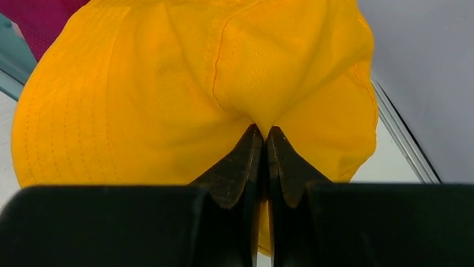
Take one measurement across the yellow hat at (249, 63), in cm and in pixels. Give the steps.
Actual size ≈ 17.5 cm
Opposite edges: (37, 67), (371, 62)
Size in the image = √((371 − 37)² + (67 − 62)²) = 334 px
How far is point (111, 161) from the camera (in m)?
0.154
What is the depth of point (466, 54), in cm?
42.6
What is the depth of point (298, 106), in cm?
15.9
